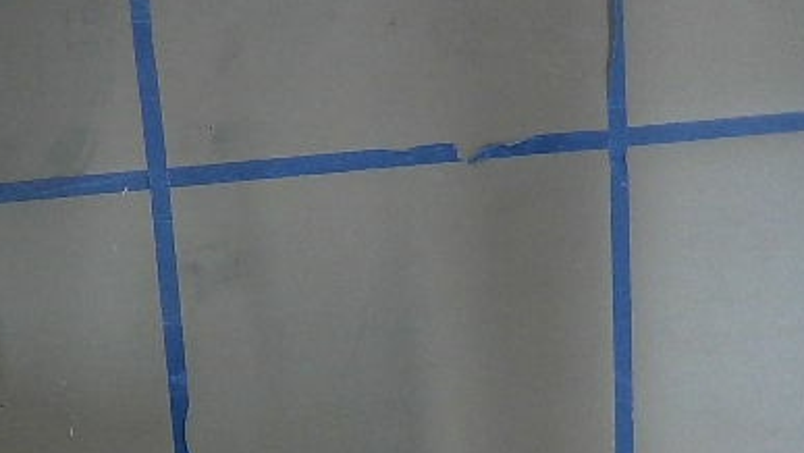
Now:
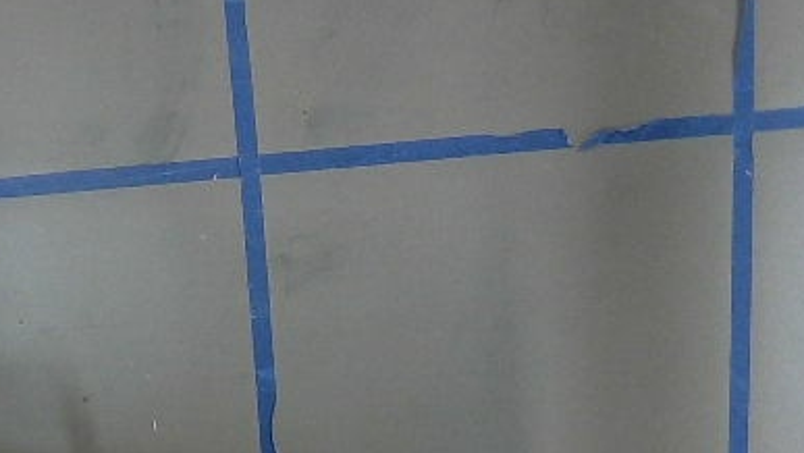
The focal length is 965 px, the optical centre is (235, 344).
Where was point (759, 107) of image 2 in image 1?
[631, 123]
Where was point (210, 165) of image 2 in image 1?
[121, 178]
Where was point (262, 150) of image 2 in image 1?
[170, 164]
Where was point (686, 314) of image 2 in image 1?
[572, 317]
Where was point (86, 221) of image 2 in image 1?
[0, 232]
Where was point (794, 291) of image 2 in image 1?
[670, 294]
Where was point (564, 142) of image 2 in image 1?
[454, 156]
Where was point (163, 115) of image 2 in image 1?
[74, 130]
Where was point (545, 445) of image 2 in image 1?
[445, 443]
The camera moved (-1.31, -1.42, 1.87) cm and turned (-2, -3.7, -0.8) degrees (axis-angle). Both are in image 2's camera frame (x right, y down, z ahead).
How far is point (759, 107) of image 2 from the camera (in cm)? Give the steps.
Same point in image 1: (631, 123)
Lens distortion: small
With the camera's turn undone = (631, 123) rotated by (2, 3.7, 0.8) degrees = (713, 86)
Shift in x = 713 - 759 = -46 px
Pixels from centre = 713 - 235 = 478 px
Depth = (focal length * move right - pixels from centre * move ahead) / shift = (965 * (-1.31) - 478 * 1.87) / (-46) = (-1264.15 - 893.86) / (-46) = -2158.01 / (-46) = 46.9 cm
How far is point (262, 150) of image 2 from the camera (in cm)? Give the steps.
Same point in image 1: (170, 164)
Lens distortion: small
With the camera's turn undone = (170, 164) rotated by (2, 3.7, 0.8) degrees = (235, 129)
Shift in x = 235 - 262 = -27 px
Pixels from centre = 235 - 235 = 0 px
Depth = (focal length * move right - pixels from centre * move ahead) / shift = (965 * (-1.31) - 0 * 1.87) / (-27) = (-1264.15 - 0) / (-27) = -1264.15 / (-27) = 46.8 cm
